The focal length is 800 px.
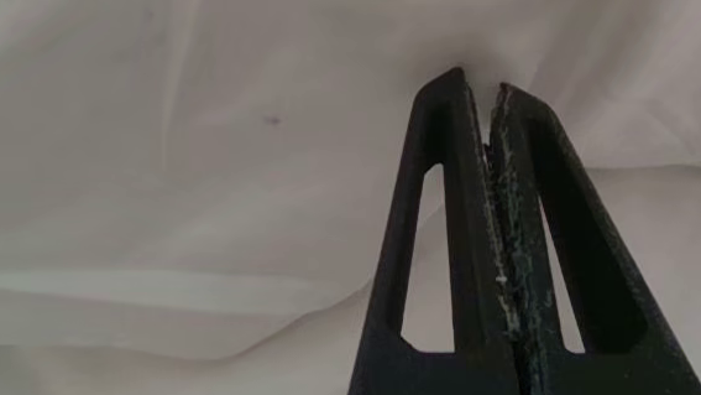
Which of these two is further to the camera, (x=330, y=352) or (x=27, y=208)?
(x=330, y=352)

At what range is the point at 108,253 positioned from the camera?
127 millimetres

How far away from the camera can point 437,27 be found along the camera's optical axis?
0.369 ft

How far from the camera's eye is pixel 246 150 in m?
0.12

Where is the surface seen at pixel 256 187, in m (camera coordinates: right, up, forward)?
(-0.014, 0.002, 0.126)

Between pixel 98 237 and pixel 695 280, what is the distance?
121 mm

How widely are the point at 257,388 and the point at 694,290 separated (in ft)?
0.30

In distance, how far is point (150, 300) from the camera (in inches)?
5.24

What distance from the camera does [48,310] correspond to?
12.8 centimetres

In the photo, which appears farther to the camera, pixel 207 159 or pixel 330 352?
pixel 330 352

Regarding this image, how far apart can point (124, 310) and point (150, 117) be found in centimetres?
3.6

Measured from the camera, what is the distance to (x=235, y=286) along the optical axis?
0.14 meters

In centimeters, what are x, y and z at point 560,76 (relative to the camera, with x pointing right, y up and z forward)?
(3.3, 1.9, 12.2)

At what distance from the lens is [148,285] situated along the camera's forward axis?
132 mm

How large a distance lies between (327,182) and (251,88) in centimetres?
2.1

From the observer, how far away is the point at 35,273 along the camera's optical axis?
0.407ft

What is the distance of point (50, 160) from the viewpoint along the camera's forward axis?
11.1 centimetres

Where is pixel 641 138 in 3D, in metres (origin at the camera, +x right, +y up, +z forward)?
(0.051, 0.010, 0.136)

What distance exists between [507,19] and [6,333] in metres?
0.09

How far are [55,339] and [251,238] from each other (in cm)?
3.5
